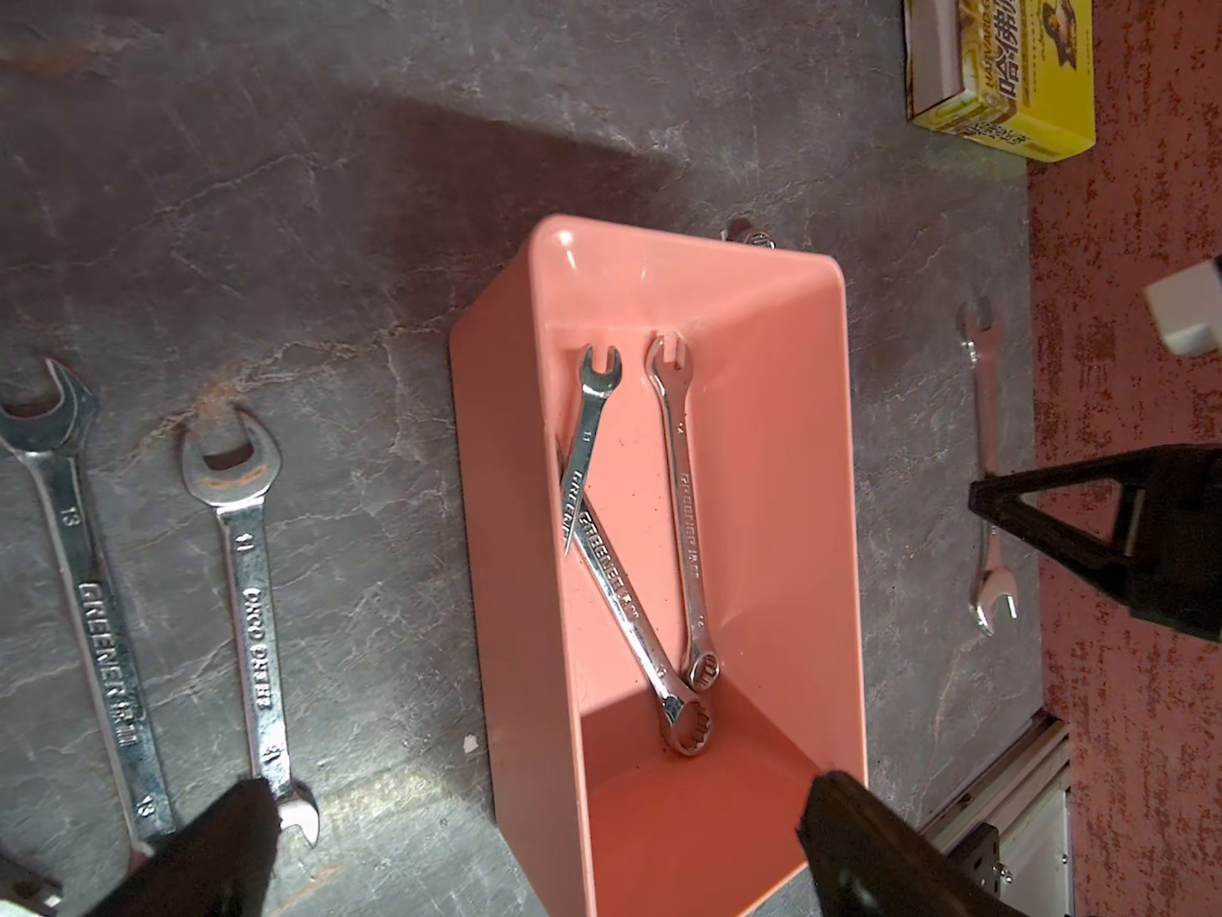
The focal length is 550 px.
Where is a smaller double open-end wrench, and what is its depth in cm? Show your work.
Location: (47, 439)
Edge pixels: (40, 413), (173, 811)
Size in the image = sqrt((173 - 40)^2 + (811 - 413)^2) = 420 px
Physical size ≈ 12.4 cm
Depth = focal length * physical size / size in the image = 550 * 12.4 / 420 = 16.2 cm
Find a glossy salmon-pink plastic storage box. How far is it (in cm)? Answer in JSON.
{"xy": [654, 843], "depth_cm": 24.6}
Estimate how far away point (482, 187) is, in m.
0.239
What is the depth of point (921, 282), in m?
0.441
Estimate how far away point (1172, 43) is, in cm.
50.2
